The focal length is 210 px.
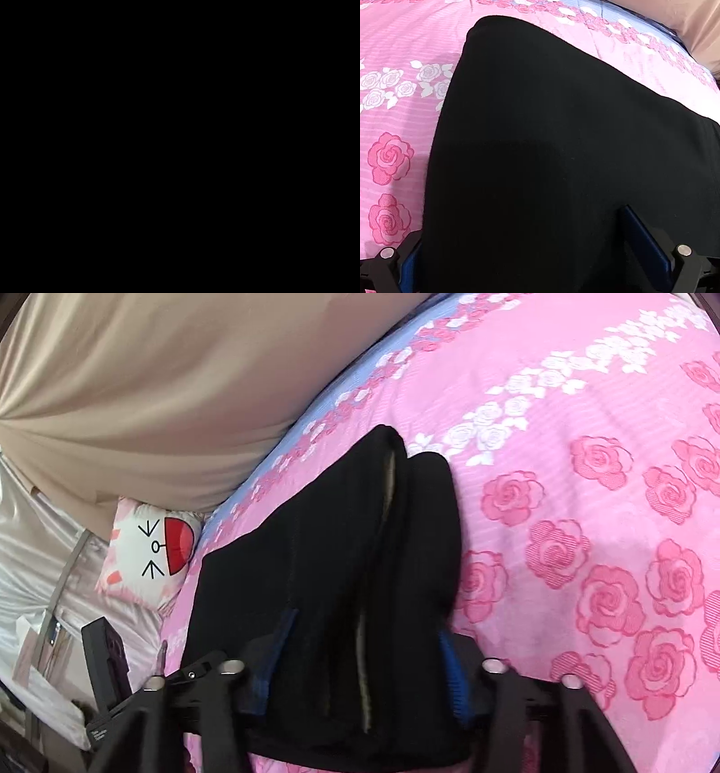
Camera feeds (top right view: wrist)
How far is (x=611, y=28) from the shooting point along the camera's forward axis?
1.187 feet

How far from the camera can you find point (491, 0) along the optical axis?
0.946 feet

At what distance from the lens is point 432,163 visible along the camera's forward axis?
0.299 ft

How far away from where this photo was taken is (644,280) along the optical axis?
0.302 feet

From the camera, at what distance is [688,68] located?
0.43 metres

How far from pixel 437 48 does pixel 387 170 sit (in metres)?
0.14

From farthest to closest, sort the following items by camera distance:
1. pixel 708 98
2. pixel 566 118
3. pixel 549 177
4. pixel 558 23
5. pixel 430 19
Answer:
1. pixel 708 98
2. pixel 558 23
3. pixel 430 19
4. pixel 566 118
5. pixel 549 177

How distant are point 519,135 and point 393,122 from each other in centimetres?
10.8

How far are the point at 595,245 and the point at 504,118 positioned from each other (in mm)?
81

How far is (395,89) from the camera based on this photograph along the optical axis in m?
0.14

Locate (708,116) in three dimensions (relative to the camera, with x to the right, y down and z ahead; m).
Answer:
(0.344, -0.061, 0.313)

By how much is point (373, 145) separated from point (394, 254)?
0.09 metres

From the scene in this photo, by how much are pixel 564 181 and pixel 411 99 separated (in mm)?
139

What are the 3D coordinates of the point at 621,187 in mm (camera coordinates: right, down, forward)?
(50, 25, 119)

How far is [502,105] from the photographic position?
0.11m

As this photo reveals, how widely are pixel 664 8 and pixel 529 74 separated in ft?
1.75

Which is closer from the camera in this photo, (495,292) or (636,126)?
(495,292)

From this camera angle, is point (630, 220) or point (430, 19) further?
point (430, 19)

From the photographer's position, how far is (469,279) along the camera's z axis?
6.7 cm

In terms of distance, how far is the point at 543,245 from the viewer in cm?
8.4

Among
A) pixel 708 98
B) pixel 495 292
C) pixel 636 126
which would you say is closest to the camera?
pixel 495 292

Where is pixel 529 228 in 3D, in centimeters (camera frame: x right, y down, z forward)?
(-0.4, 3.5, 8.5)

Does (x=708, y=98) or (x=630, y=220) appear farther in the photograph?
(x=708, y=98)
